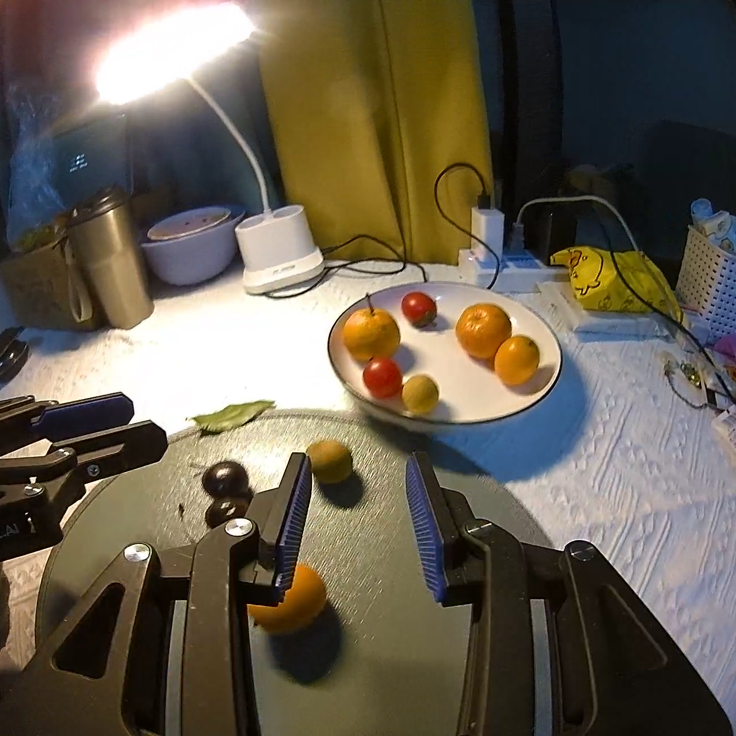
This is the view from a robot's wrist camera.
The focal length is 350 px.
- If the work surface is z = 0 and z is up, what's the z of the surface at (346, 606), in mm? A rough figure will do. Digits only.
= 0
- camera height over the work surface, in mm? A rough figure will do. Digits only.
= 175
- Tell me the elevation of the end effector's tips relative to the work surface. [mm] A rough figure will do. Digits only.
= 64
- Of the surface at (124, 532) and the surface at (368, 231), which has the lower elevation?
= surface at (124, 532)
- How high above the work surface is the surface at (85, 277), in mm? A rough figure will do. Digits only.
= 87
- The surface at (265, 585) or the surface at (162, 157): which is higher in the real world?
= surface at (162, 157)
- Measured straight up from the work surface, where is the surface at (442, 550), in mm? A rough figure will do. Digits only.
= 97
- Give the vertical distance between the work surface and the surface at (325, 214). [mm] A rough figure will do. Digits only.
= 64
